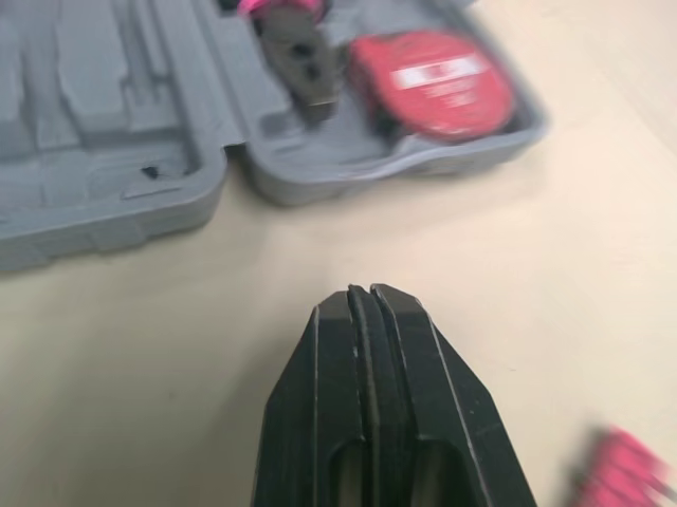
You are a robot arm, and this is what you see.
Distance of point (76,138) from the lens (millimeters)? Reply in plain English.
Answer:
From the viewpoint of this photo, point (76,138) is 131 millimetres away.
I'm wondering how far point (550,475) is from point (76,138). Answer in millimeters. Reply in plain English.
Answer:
Point (76,138) and point (550,475) are 179 millimetres apart.
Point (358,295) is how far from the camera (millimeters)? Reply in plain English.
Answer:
Judging by eye, point (358,295) is 85 millimetres from the camera.
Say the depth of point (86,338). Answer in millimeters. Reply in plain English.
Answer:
The distance between the lens and point (86,338) is 115 millimetres.
